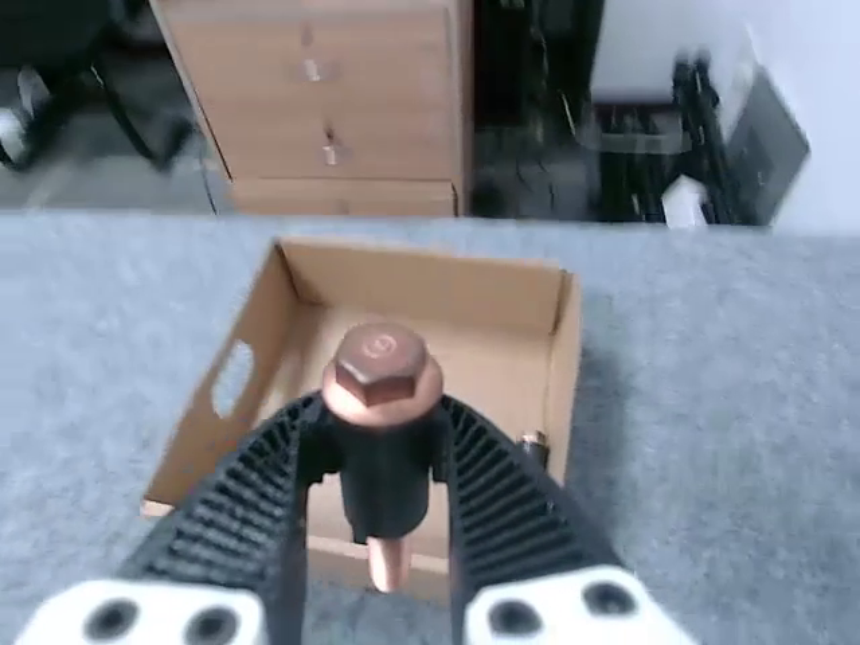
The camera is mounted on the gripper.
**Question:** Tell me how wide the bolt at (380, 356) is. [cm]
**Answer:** 1.7 centimetres

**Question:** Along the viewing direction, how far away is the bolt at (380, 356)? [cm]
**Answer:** 11.3 centimetres

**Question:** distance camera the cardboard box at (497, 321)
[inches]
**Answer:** 15.8 inches

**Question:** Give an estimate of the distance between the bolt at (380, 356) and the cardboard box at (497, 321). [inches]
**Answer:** 11.5 inches

